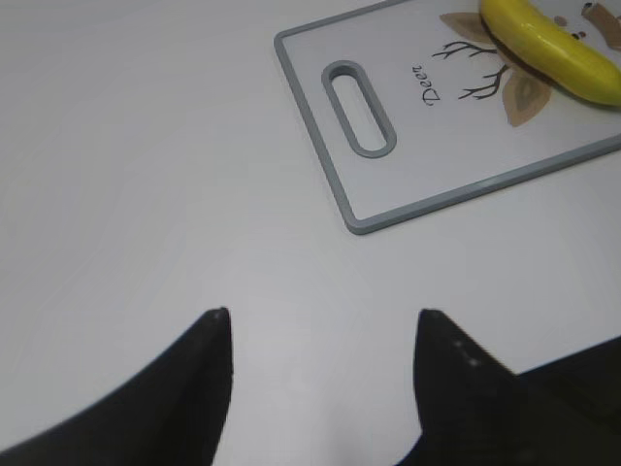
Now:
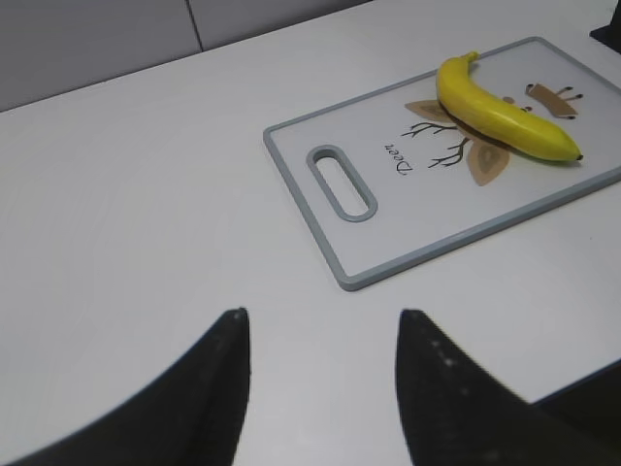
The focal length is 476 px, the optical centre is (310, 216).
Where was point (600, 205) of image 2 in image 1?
out of view
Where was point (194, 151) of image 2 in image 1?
[195, 55]
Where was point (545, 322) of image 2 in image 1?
[563, 287]
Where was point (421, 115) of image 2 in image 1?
[457, 31]
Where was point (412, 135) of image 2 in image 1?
[445, 56]
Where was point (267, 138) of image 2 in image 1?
[278, 45]
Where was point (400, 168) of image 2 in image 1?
[426, 97]
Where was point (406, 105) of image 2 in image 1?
[441, 16]
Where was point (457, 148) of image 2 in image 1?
[494, 77]
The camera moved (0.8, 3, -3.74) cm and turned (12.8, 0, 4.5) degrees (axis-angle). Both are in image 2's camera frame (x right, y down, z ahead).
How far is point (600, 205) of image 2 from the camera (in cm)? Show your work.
Same point in image 1: out of view, so can't triangulate
Depth ≈ 41.3 cm
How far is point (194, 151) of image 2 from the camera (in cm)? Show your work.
Same point in image 1: (195, 55)
Lens distortion: small
Without the rotation = (195, 55) rotated by (-12.8, 0, -4.5) degrees = (193, 176)
Parallax in y = 176 - 151 = 25 px
Pixels from centre = 176 - 216 = -40 px
Depth = (focal length * move down - pixels from centre * move ahead) / parallax = (476 * 3 - (-40) * (-3.74)) / 25 = (1428 - 149.6) / 25 = 1278.4 / 25 = 51.1 cm
